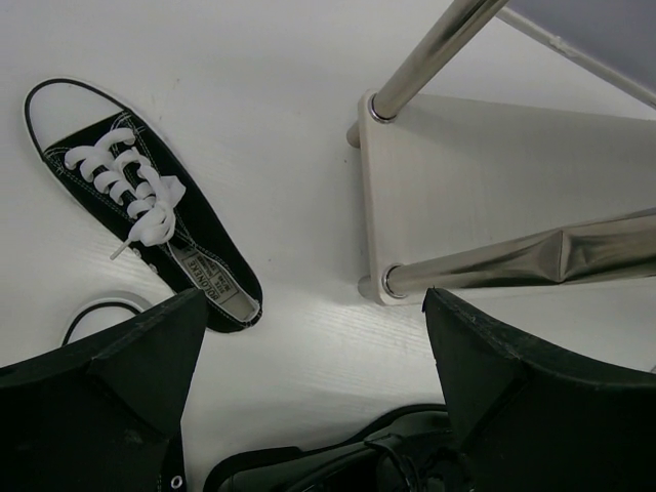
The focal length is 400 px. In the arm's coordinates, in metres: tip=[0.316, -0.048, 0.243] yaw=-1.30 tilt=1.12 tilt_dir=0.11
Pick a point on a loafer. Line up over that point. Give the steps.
Loafer: at (338, 466)
Spot straight below the gripper: (256, 315)
Error right in the picture ≈ 0.064 m
Error up in the picture ≈ -0.113 m
Picture right, in the arm's axes = (cos(yaw), sin(yaw)) = (cos(-1.30), sin(-1.30)) = (0.267, -0.964)
Picture up, in the arm's axes = (-sin(yaw), cos(yaw)) = (0.964, 0.267)
Move = error right * picture right + error up * picture up = 0.064 * (0.267, -0.964) + (-0.113) * (0.964, 0.267) = (-0.092, -0.092) m
New position = tip + move = (0.316, -0.048) + (-0.092, -0.092) = (0.224, -0.140) m
Length of the move = sqrt((-0.092)^2 + (-0.092)^2) = 0.130 m
Lined up before the move (within 0.02 m)? 0.130 >= 0.02, so no
